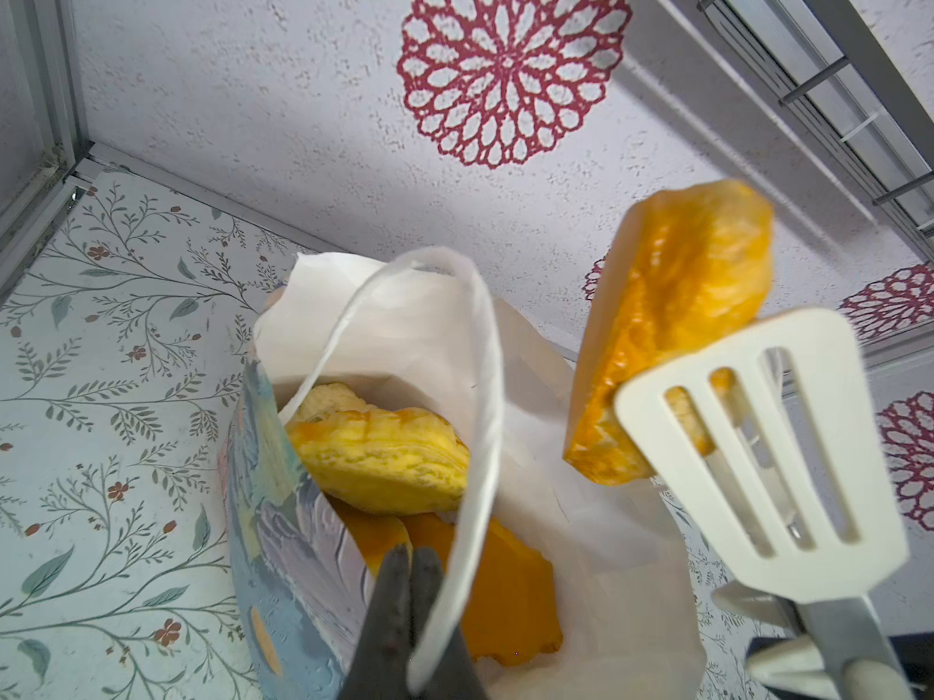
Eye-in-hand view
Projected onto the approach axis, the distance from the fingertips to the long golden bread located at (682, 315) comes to 0.037 m.
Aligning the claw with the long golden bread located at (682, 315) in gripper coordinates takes 0.076 m right and 0.047 m up.
